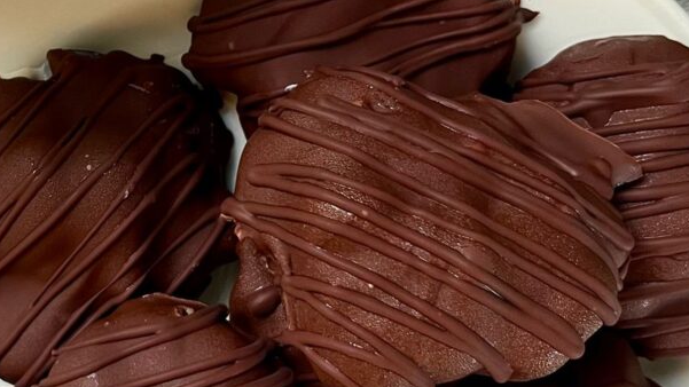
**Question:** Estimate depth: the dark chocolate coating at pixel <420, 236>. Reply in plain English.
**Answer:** The dark chocolate coating at pixel <420, 236> sits 0.260 m from the camera.

